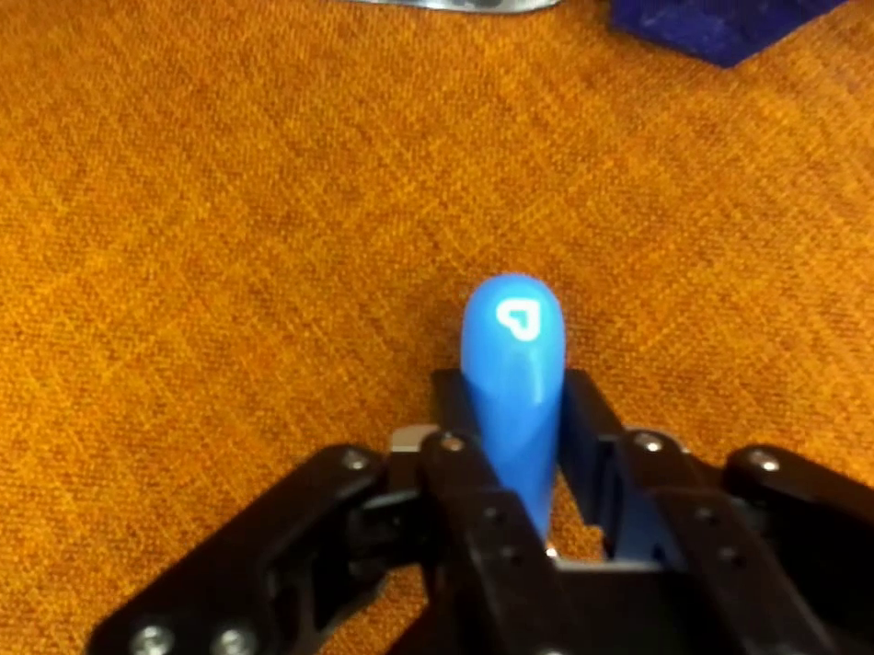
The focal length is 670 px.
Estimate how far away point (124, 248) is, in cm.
18.2
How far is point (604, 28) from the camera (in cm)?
19.1
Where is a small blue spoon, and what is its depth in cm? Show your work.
Position in the image: (512, 346)
Edges: (473, 406), (558, 406)
Span in the image = 558 − 473 = 85 px
Physical span ≈ 1.9 cm
Depth = focal length × physical span / span in the image = 670 × 1.9 / 85 = 15.0 cm
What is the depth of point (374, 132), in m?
0.187
